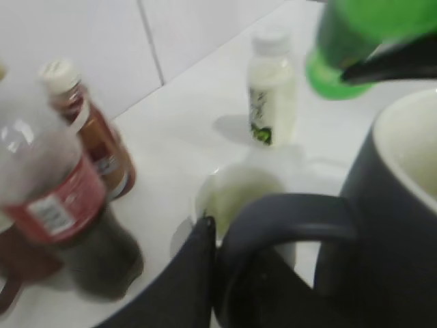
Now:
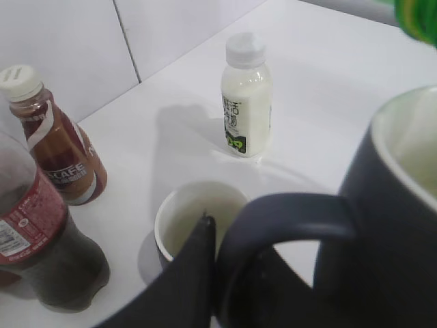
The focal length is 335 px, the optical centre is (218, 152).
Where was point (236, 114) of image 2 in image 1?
[262, 104]
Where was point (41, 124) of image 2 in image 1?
[78, 116]
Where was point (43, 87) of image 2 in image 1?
[79, 80]
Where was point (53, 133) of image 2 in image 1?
[87, 127]
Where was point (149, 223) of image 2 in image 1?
[180, 215]
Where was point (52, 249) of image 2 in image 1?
[94, 230]
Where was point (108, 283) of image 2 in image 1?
[142, 274]
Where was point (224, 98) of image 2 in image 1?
[251, 89]
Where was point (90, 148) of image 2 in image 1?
[121, 144]
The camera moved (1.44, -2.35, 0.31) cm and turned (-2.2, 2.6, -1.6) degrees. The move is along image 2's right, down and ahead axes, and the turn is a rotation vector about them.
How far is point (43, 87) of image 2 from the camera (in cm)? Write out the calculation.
Match in image 1: (79, 80)
Lens distortion: small
Without the rotation = (79, 80) rotated by (2.2, -2.6, 1.6) degrees = (62, 61)
Parallax in y = 61 − 87 = -26 px
Pixels from centre = 61 − 152 = -91 px
Depth = (focal length × move down − pixels from centre × move ahead) ÷ parallax = (335 × (-2.35) − (-91) × 0.31) ÷ (-26) = (-787.25 − (-28.21)) ÷ (-26) = -759.04 ÷ (-26) = 29.2 cm
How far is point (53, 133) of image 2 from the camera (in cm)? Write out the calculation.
Match in image 1: (87, 127)
Lens distortion: small
Without the rotation = (87, 127) rotated by (2.2, -2.6, 1.6) degrees = (70, 109)
Parallax in y = 109 − 133 = -24 px
Pixels from centre = 109 − 152 = -43 px
Depth = (focal length × move down − pixels from centre × move ahead) ÷ parallax = (335 × (-2.35) − (-43) × 0.31) ÷ (-24) = (-787.25 − (-13.33)) ÷ (-24) = -773.92 ÷ (-24) = 32.2 cm
